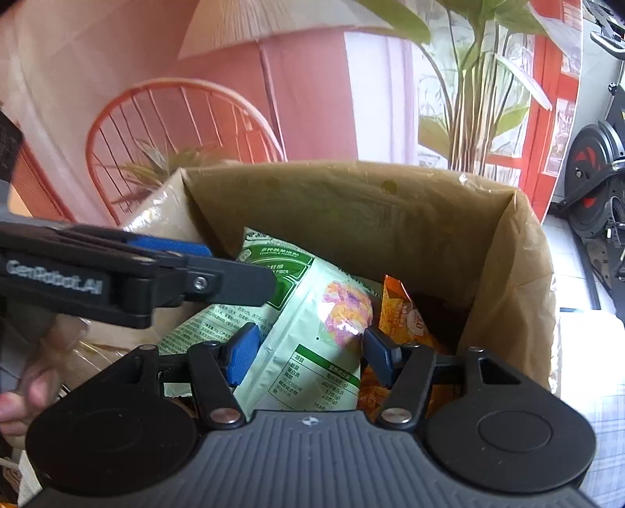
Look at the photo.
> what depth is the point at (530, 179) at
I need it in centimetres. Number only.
38.8
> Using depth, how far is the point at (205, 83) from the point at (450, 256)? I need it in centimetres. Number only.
37.3
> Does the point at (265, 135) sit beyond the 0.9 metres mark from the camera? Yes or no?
no
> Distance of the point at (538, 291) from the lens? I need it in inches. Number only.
4.1
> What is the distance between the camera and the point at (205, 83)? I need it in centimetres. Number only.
33.3
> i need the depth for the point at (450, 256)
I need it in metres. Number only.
0.195
